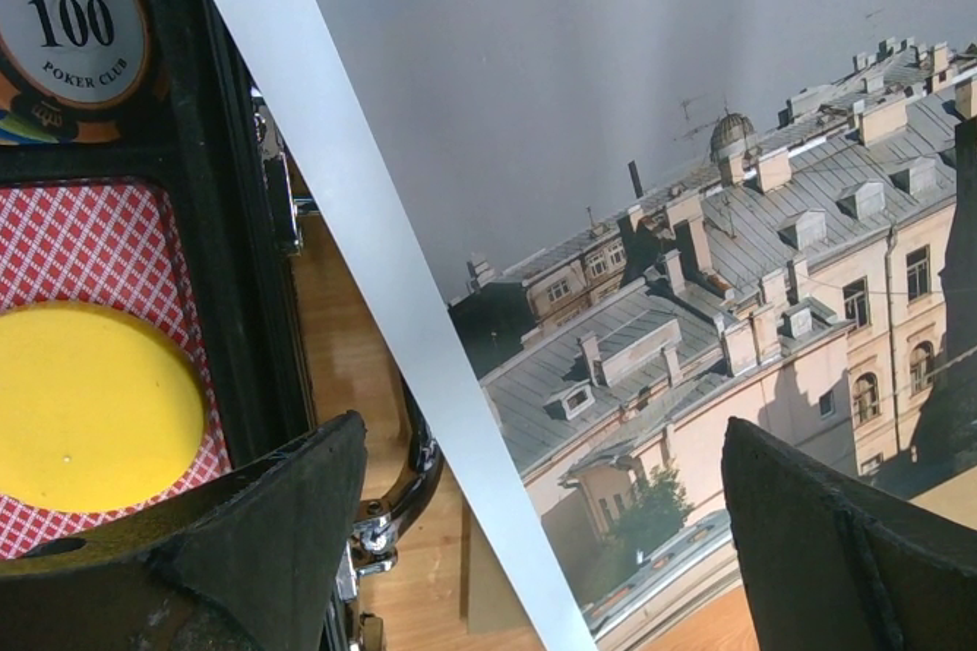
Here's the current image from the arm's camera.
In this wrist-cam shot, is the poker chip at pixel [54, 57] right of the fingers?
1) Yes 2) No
2
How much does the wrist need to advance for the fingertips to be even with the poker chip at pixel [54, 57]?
2.6 centimetres
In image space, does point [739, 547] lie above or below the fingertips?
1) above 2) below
2
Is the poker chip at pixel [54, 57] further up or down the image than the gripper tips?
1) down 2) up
2
